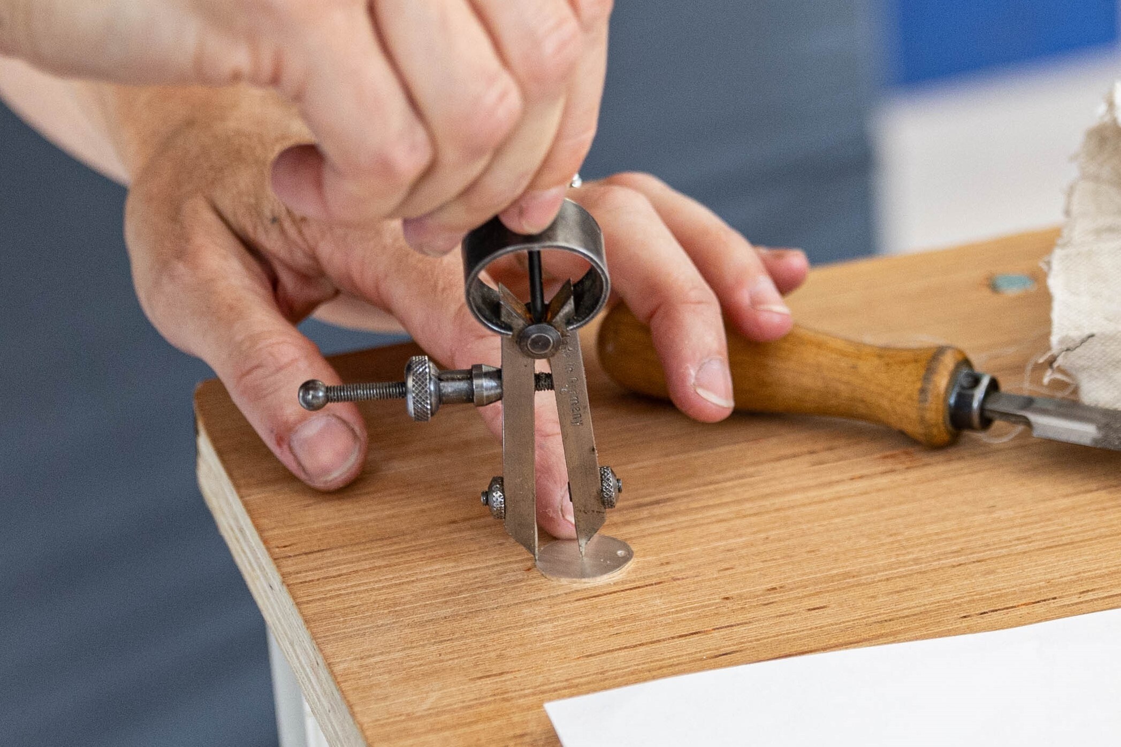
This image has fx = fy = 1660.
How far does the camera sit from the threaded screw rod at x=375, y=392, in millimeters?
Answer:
387
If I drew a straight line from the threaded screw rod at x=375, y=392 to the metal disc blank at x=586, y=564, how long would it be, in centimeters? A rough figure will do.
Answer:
6
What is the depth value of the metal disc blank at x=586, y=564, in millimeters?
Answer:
389
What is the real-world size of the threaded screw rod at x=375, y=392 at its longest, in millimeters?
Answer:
59
